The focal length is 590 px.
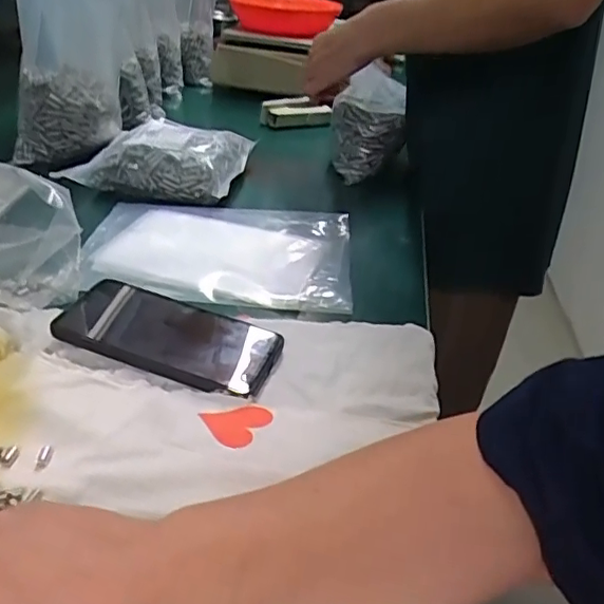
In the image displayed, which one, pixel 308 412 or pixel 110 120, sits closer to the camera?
pixel 308 412

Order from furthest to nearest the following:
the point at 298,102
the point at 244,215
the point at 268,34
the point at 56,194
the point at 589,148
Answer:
the point at 268,34 > the point at 298,102 > the point at 589,148 > the point at 244,215 > the point at 56,194

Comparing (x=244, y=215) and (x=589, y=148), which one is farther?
(x=589, y=148)

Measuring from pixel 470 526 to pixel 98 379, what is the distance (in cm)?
26.3

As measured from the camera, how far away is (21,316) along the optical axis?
1.499 feet

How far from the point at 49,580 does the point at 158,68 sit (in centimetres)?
93.3

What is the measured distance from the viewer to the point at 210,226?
2.026 ft

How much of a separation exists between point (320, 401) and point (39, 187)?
0.231 metres

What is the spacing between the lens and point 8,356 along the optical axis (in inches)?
16.60

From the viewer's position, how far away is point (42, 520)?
0.240m

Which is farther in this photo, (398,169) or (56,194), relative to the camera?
(398,169)

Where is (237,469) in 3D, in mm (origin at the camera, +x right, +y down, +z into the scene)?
(-39, 101, 358)

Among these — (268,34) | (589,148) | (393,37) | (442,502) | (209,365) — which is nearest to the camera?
(442,502)

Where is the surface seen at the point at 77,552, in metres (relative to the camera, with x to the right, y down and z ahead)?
(-0.086, 0.097, 0.228)

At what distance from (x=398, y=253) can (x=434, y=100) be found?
191mm

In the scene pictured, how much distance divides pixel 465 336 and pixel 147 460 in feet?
1.824

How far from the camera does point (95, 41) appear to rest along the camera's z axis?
717 millimetres

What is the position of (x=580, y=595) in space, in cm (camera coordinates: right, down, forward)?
(13.2, 13.9, 28.0)

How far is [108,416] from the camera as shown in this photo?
37.7cm

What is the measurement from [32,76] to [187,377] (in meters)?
0.496

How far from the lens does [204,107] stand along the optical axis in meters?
1.155

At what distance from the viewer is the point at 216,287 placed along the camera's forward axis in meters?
0.529

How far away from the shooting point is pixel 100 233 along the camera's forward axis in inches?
23.64
